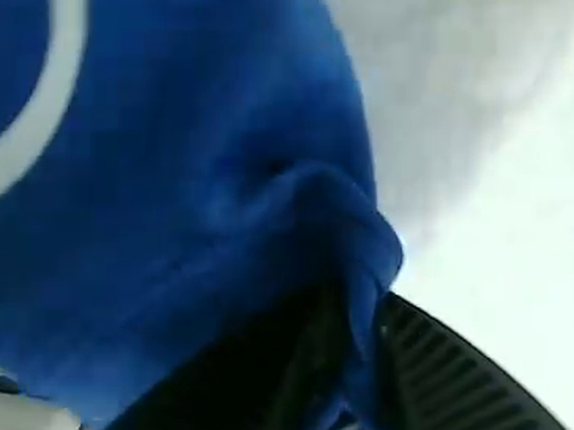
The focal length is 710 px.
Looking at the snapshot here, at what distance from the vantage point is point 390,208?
0.529ft

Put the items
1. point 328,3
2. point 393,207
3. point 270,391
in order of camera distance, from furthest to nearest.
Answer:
1. point 393,207
2. point 328,3
3. point 270,391

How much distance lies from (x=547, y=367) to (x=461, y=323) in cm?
2.6

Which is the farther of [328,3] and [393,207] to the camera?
[393,207]

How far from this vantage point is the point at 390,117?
0.146 meters

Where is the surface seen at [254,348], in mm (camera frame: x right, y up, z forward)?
(-5, -21, 116)

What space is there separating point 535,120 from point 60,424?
18.9 centimetres

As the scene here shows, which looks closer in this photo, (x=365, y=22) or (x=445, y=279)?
(x=365, y=22)

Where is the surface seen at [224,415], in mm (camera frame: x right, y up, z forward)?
(-8, -27, 100)

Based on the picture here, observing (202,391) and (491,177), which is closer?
(202,391)

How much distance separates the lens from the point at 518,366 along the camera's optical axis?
0.595 feet

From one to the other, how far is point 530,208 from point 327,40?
5.7cm

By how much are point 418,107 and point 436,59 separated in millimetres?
12

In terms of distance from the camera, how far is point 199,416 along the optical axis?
0.100 m

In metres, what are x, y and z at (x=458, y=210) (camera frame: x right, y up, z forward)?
(0.038, 0.001, 0.156)

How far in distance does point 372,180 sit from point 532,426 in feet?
0.231

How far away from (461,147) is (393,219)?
2.6 cm

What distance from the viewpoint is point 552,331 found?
17.0 cm

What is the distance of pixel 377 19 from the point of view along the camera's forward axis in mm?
133

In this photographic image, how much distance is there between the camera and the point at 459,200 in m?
0.154

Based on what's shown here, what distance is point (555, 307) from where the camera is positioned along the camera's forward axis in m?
0.165

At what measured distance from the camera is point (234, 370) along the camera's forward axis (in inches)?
4.34

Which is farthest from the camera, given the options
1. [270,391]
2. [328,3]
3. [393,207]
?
[393,207]
